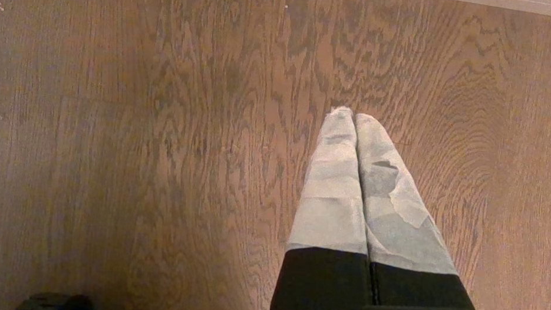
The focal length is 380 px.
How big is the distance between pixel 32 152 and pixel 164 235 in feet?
0.730

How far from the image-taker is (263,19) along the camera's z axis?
0.536 metres

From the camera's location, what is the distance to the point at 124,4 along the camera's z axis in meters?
0.550

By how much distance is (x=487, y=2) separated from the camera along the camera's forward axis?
50.3cm

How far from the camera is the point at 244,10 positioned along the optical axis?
21.13 inches

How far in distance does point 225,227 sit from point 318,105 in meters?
0.222

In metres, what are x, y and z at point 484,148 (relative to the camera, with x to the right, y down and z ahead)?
(0.307, -0.010, 0.530)

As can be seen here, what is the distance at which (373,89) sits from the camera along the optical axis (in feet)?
1.750

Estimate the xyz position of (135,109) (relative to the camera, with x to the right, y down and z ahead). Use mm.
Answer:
(-197, -64, 563)

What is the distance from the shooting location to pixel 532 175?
529 mm

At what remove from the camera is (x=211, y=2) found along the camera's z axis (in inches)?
21.24

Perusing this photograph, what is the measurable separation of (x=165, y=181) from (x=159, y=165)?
0.025m

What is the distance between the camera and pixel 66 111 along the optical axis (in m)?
0.571

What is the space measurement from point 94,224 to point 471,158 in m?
0.560
